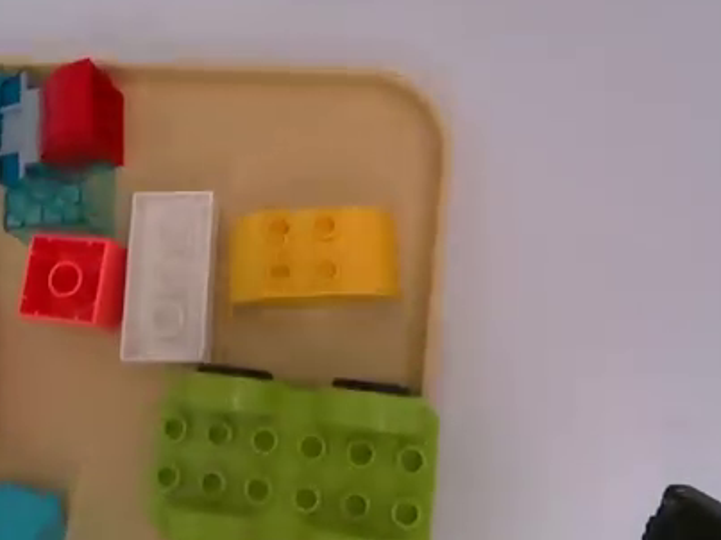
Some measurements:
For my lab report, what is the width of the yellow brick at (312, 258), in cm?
Looks like 3.3 cm.
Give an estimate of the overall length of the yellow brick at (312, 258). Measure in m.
Estimated 0.061 m.
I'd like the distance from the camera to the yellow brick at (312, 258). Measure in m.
Estimated at 0.244 m.
